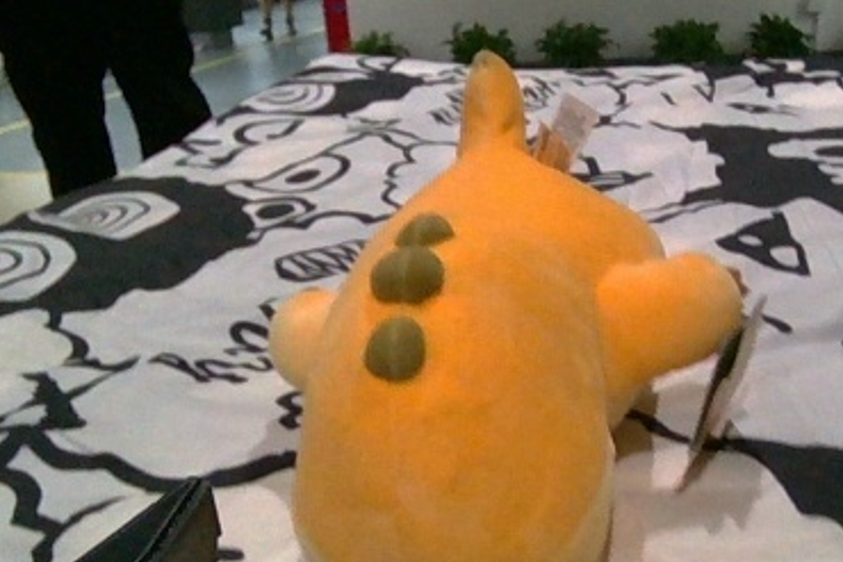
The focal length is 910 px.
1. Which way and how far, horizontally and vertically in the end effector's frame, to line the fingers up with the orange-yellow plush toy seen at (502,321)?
left 0.6 inches, then down 2.6 inches
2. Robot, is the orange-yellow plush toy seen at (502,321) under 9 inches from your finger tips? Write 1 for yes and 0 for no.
1
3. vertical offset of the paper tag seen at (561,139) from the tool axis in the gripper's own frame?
down 2.7 inches
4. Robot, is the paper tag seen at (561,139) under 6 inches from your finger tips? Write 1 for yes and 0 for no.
0
